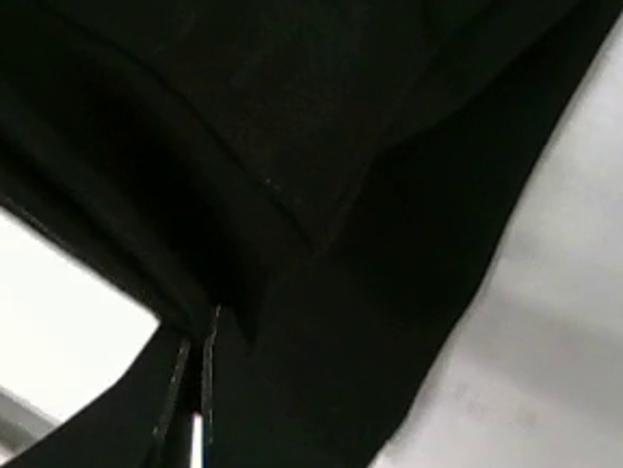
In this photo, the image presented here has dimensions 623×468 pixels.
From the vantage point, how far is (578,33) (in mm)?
204

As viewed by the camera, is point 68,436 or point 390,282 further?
point 390,282

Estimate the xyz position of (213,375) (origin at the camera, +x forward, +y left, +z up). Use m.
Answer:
(0.106, 0.013, -0.018)

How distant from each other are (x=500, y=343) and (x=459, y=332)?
12 mm

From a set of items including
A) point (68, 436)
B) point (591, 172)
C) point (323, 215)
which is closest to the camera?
point (68, 436)

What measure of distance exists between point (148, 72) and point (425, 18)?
82 millimetres

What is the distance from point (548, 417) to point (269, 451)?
0.182 meters

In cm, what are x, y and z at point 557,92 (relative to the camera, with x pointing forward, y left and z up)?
(21.1, -5.9, 3.4)

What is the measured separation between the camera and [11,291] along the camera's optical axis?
335 millimetres

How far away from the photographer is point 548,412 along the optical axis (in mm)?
248

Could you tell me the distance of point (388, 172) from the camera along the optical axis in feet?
0.756

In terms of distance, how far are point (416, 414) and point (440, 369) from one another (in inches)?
0.76

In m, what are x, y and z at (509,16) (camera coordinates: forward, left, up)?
(0.205, -0.047, 0.052)

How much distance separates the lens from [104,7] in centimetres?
24.6

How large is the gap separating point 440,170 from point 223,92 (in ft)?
0.209

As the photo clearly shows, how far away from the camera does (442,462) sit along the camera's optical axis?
271 millimetres

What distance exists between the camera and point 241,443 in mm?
86

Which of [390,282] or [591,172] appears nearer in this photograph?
[591,172]

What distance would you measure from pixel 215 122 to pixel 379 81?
0.050m

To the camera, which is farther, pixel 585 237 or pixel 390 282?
pixel 390 282

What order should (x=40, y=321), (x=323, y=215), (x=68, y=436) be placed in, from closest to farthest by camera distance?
(x=68, y=436) < (x=323, y=215) < (x=40, y=321)

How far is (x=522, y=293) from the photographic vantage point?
0.782 ft

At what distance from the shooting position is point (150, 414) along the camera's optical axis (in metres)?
0.093
